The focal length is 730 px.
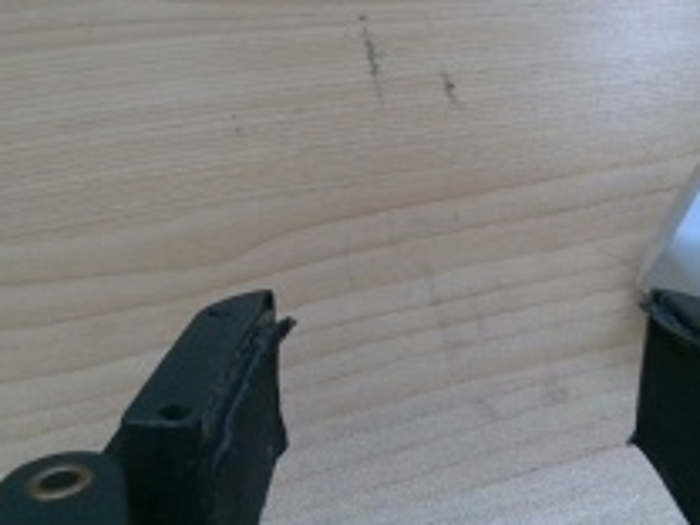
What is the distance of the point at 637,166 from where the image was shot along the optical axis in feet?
0.66

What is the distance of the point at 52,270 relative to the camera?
0.19 metres

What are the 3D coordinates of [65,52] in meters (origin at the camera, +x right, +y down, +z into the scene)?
(-0.089, -0.066, 0.238)

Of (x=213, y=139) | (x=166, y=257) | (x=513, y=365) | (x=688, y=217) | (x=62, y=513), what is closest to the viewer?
(x=62, y=513)

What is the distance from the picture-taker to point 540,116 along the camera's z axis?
21.3cm

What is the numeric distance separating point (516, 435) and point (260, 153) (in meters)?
0.11

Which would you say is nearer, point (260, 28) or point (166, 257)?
point (166, 257)

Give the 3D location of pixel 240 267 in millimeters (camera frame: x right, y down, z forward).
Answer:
(-27, 2, 186)

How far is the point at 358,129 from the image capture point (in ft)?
0.70

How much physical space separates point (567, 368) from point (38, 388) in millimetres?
121

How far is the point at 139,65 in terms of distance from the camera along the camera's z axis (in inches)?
9.17

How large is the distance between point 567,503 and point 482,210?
0.261 feet

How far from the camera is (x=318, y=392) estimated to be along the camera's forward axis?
0.541 feet

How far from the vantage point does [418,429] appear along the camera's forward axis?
0.16 metres

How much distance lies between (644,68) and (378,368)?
13.1cm

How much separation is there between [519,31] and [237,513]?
0.20m

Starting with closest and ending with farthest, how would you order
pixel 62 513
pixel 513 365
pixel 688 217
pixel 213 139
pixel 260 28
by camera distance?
pixel 62 513, pixel 688 217, pixel 513 365, pixel 213 139, pixel 260 28

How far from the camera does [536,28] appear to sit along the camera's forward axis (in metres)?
0.24

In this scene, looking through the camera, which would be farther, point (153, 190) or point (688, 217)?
point (153, 190)

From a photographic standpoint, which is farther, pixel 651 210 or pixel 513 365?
pixel 651 210

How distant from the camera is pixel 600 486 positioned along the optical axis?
14.9 cm

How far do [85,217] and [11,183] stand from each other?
2.6 centimetres

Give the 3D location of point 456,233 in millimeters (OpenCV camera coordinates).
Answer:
(28, -7, 189)
